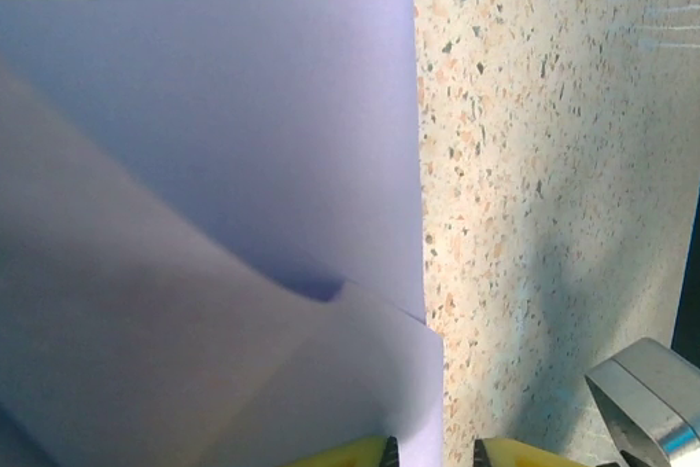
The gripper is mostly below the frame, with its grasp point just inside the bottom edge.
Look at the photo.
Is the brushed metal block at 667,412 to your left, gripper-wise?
nope
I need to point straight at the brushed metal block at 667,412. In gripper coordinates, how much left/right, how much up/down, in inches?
2.3 to the right, 0.8 down
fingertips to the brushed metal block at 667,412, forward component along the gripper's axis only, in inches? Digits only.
1.4
